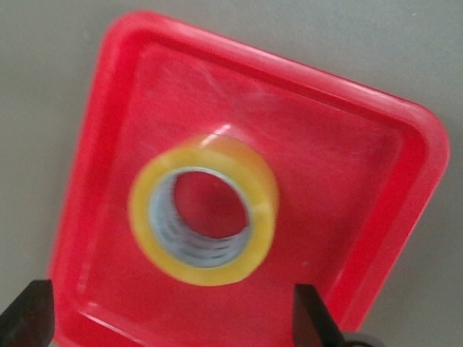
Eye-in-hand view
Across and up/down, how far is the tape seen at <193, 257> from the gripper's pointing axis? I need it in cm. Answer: Go 0.4 cm to the right and 5.1 cm down.
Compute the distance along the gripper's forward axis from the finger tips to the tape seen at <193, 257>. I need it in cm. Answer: Looks like 16.0 cm.
